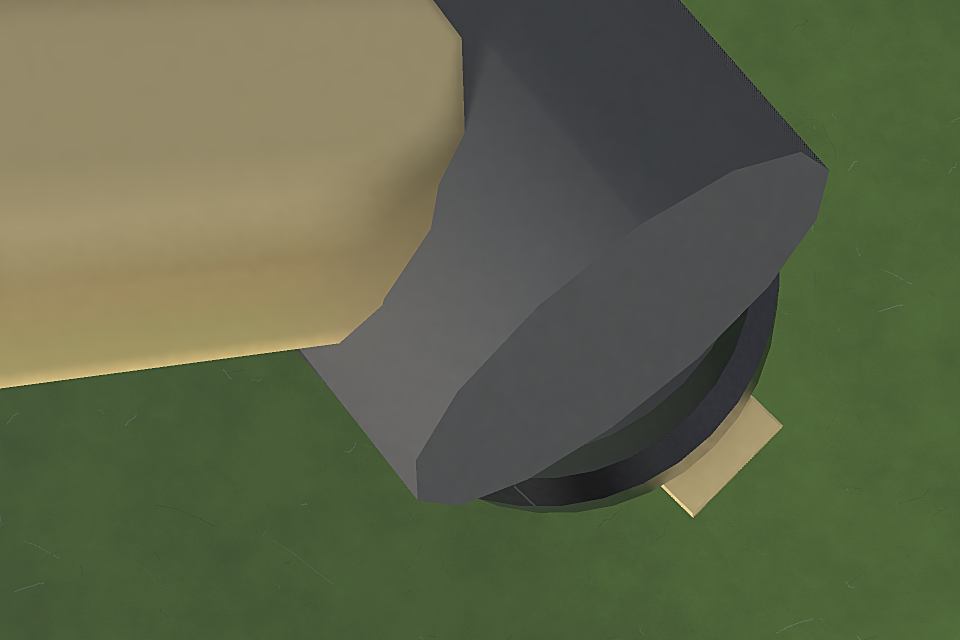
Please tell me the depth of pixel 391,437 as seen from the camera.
Depth: 335 millimeters.
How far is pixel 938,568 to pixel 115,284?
Estimated: 1752 millimeters.
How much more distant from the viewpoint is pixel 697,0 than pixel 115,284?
By about 1919 millimeters.
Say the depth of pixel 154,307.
Roughly 299 millimeters.
